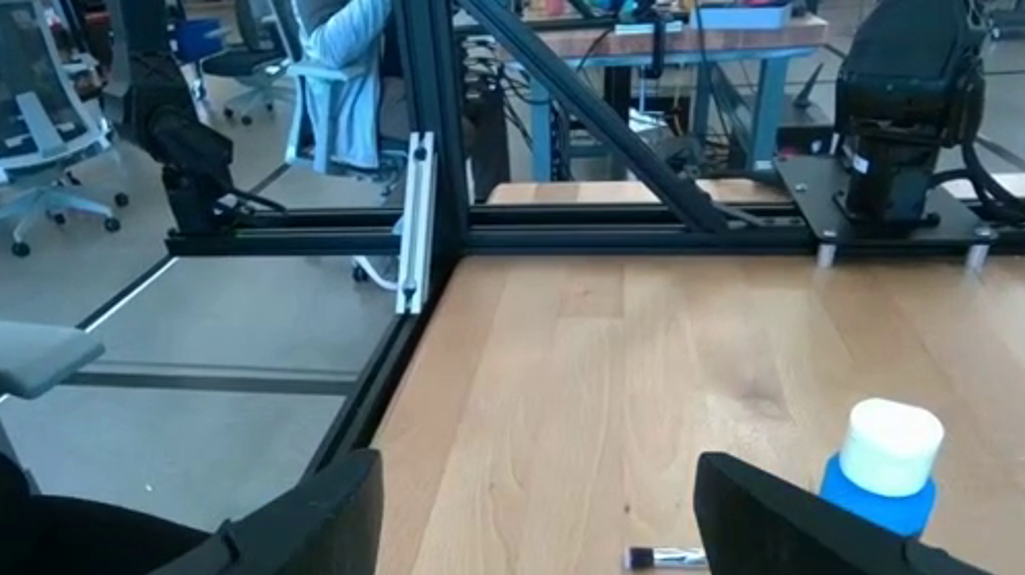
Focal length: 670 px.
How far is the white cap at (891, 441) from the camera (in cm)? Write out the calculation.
Real span ≈ 3.0 cm
Edge pixels: (878, 494), (902, 404)
Span in the image = √((902 - 878)² + (494 - 404)²) = 93 px
Distance from the camera = focal length · real span / span in the image = 670 · 3.0 / 93 = 21.6 cm
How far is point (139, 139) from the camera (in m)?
0.55
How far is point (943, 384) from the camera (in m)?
0.39
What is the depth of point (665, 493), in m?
0.33
